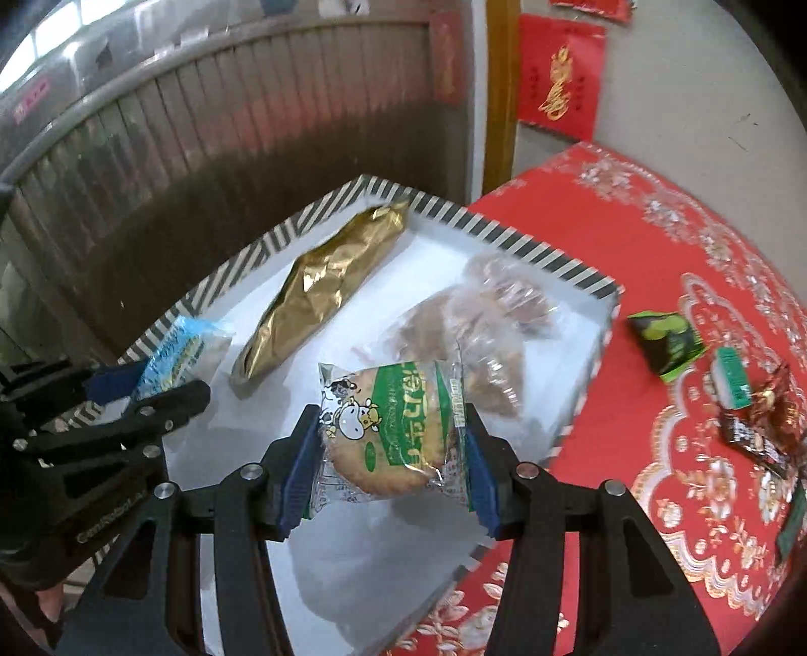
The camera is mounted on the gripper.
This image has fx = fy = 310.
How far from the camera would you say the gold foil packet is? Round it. 19 centimetres
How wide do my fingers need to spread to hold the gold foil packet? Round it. 4 centimetres
